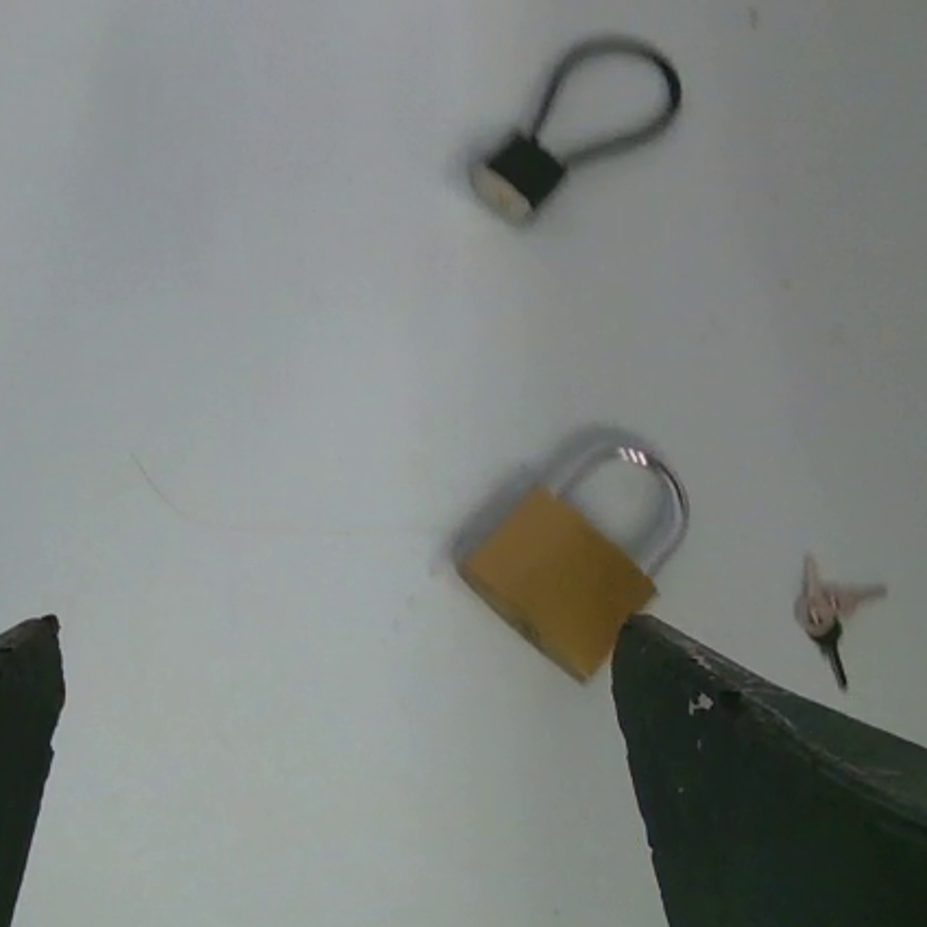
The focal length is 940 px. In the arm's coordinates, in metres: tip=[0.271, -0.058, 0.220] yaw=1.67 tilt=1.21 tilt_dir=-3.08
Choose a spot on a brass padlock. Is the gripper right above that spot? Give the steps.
Brass padlock: pixel (559, 579)
Where the gripper would land: (280, 765)
Error right in the image ≈ 0.108 m
Error up in the image ≈ 0.071 m
Image right, in the arm's axes = (cos(yaw), sin(yaw)) = (cos(1.67), sin(1.67)) = (-0.099, 0.995)
Image up, in the arm's axes = (-sin(yaw), cos(yaw)) = (-0.995, -0.099)
Move = error right × image right + error up × image up = 0.108 × (-0.099, 0.995) + 0.071 × (-0.995, -0.099) = (-0.081, 0.100) m
Goal = tip + move = (0.271, -0.058) + (-0.081, 0.100) = (0.190, 0.042) m
Length of the move = √((-0.081)² + 0.100²) = 0.129 m
Lined up (within 0.02 m)? 0.129 ≥ 0.02, so no
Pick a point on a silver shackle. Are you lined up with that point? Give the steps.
Silver shackle: pixel (611, 446)
Where the gripper would land: (280, 765)
Error right in the image ≈ 0.141 m
Error up in the image ≈ 0.137 m
Image right, in the arm's axes = (cos(yaw), sin(yaw)) = (cos(1.67), sin(1.67)) = (-0.099, 0.995)
Image up, in the arm's axes = (-sin(yaw), cos(yaw)) = (-0.995, -0.099)
Move = error right × image right + error up × image up = 0.141 × (-0.099, 0.995) + 0.137 × (-0.995, -0.099) = (-0.150, 0.127) m
Goal = tip + move = (0.271, -0.058) + (-0.150, 0.127) = (0.121, 0.069) m
Length of the move = √((-0.150)² + 0.127²) = 0.197 m
Lined up (within 0.02 m)? 0.197 ≥ 0.02, so no
